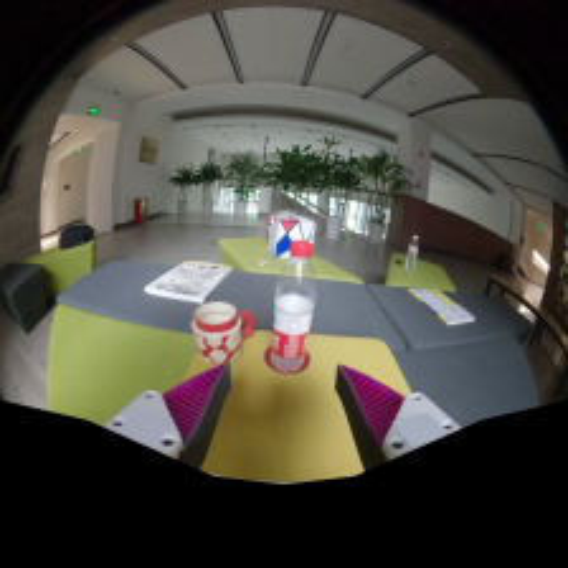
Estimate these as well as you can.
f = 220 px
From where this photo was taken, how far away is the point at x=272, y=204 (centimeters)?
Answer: 529.0 cm
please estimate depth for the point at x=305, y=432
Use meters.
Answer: 0.267 m
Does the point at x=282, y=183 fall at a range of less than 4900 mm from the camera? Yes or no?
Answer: yes
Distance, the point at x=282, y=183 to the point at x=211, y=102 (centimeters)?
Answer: 307.8 cm
